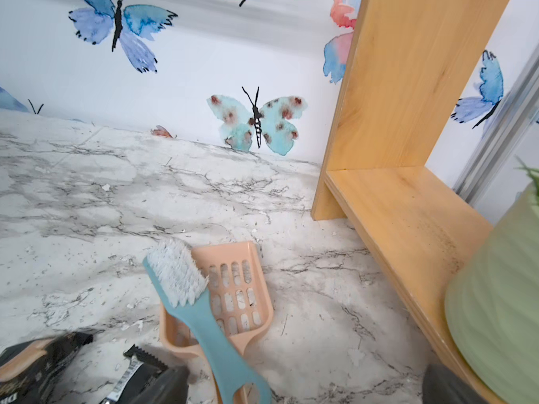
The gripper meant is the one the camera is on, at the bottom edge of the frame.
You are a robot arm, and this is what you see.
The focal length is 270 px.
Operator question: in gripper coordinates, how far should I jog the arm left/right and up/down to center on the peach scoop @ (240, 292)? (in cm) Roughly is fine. It's 6cm left and 8cm down.
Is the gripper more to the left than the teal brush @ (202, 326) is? no
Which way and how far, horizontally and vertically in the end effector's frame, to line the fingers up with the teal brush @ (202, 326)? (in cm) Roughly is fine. It's 8cm left and 6cm down.
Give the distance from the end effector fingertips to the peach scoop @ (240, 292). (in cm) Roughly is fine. That's about 17cm.
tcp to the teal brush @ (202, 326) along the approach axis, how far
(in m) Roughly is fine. Approx. 0.09m.
